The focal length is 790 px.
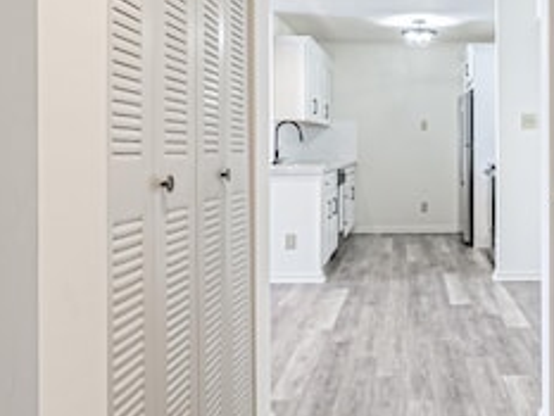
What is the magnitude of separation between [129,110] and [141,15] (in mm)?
207

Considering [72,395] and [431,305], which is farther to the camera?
[431,305]

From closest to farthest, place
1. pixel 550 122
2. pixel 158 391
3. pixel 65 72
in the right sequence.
1. pixel 65 72
2. pixel 158 391
3. pixel 550 122

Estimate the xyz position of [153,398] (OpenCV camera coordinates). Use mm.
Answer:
(-243, 393, 1772)

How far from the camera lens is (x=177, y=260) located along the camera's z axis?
1.93 metres

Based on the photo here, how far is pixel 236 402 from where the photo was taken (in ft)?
8.39

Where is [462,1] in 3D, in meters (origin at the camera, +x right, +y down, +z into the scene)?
(1.64, -1.84, 6.72)

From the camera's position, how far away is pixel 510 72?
6.03m

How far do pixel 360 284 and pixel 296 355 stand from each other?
2188 millimetres

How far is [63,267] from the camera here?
1280 mm

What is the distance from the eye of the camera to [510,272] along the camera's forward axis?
20.4ft

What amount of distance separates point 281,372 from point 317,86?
15.4ft

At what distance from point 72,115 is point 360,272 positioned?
5770 mm

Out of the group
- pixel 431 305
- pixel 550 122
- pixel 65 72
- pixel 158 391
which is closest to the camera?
pixel 65 72

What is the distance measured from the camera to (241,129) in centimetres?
260

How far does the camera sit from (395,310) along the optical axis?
5.27 metres

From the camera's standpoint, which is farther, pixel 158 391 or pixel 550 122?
pixel 550 122

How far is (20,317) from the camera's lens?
120 centimetres

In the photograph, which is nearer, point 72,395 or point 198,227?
point 72,395

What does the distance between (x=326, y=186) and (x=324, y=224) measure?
1.17 feet

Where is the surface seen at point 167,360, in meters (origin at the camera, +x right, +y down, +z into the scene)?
(-0.23, 0.33, 1.87)

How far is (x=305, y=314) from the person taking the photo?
17.1 ft

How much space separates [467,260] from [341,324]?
2870 mm
